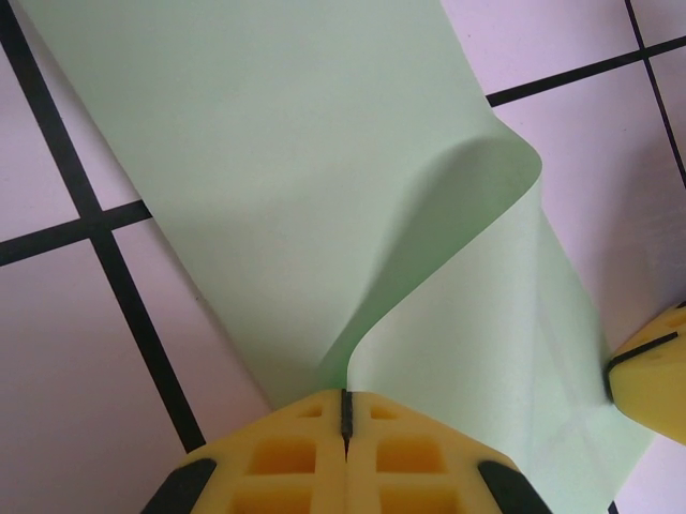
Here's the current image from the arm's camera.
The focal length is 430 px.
How far does the camera sit from the point at (194, 393), in cm?
8.4 cm

How far away does the point at (353, 70) sit from the point where this was shot, in cm?
10.7 cm

If I'm looking through this camera, how far away is the point at (294, 420), in cm?
7.7 cm

Tell me the distance from the camera to the point at (142, 212). (in cm)
8.3 cm

